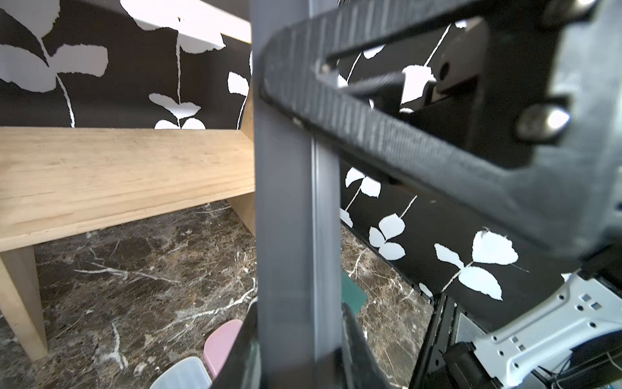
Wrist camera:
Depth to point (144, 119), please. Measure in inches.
around 20.2in

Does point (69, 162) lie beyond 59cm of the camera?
no

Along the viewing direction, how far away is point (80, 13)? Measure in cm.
around 36.1cm

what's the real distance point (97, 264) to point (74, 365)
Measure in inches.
around 6.2in

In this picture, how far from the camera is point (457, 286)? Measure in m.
around 0.672m

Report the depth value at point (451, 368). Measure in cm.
around 6.8cm

